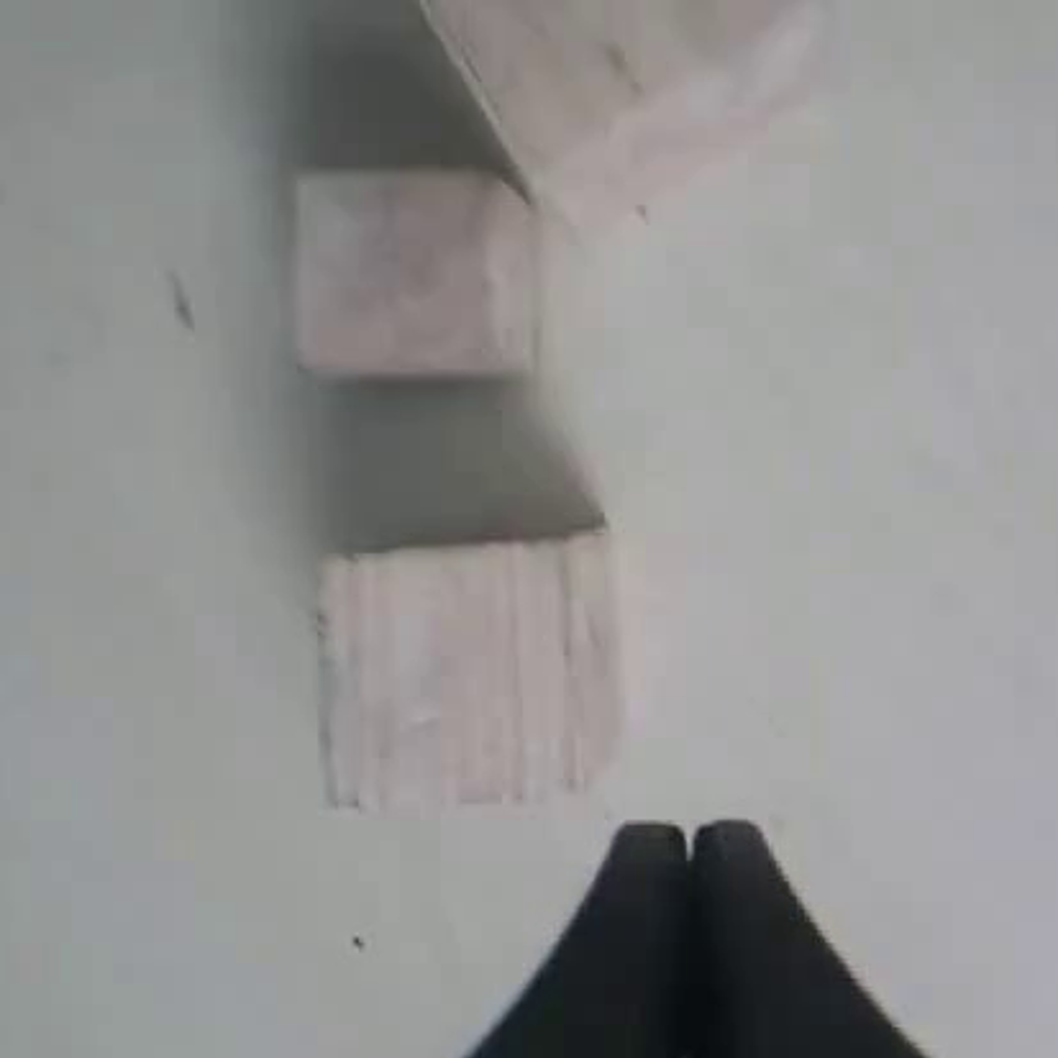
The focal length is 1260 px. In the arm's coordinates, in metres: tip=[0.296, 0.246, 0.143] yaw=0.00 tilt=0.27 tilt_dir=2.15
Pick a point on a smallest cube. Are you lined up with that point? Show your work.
Smallest cube: at (411, 272)
Going straight down, the gripper lands at: (778, 615)
Error right in the image ≈ -0.069 m
Error up in the image ≈ 0.070 m
Image right, in the arm's axes = (cos(yaw), sin(yaw)) = (cos(0.00), sin(0.00)) = (1.000, 0.000)
Image up, in the arm's axes = (-sin(yaw), cos(yaw)) = (0.000, 1.000)
Move = error right × image right + error up × image up = -0.069 × (1.000, 0.000) + 0.070 × (0.000, 1.000) = (-0.069, 0.070) m
Goal = tip + move = (0.296, 0.246) + (-0.069, 0.070) = (0.227, 0.316) m
Length of the move = √((-0.069)² + 0.070²) = 0.098 m
Lined up (within 0.02 m)? 0.098 ≥ 0.02, so no
